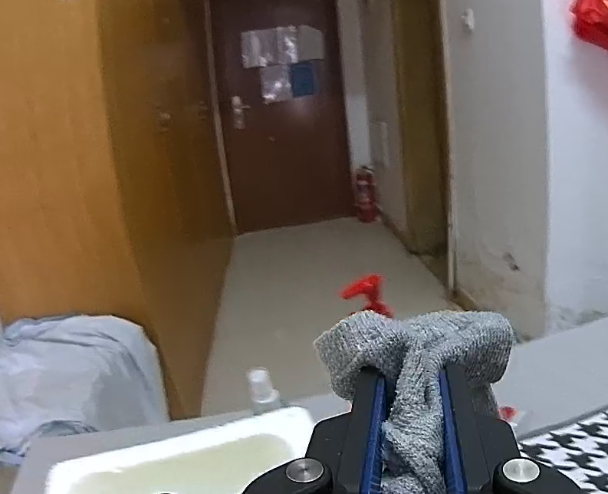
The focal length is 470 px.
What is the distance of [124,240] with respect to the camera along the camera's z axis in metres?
1.35

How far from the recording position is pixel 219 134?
3.72m

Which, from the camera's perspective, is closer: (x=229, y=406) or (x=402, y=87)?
(x=229, y=406)

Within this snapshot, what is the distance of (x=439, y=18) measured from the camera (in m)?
1.91

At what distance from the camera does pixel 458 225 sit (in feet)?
6.88

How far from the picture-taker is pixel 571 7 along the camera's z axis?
41.54 inches

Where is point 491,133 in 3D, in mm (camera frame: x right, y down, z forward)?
(681, -429, 1613)

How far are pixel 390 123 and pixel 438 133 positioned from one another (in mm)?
427

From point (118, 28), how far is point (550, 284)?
1.65m

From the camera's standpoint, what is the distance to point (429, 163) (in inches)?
108.79

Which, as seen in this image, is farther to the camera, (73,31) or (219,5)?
(219,5)

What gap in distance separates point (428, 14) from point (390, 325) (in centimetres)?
278.8

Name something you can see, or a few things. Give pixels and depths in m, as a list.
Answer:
- open foam box (161, 460): 0.259 m

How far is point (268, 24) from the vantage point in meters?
3.49

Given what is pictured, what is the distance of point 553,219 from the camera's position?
131.1 cm

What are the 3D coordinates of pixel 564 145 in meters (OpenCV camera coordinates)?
(0.770, -0.316, 1.241)

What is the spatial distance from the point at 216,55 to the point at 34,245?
2.67 m

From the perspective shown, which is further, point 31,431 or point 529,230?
point 529,230
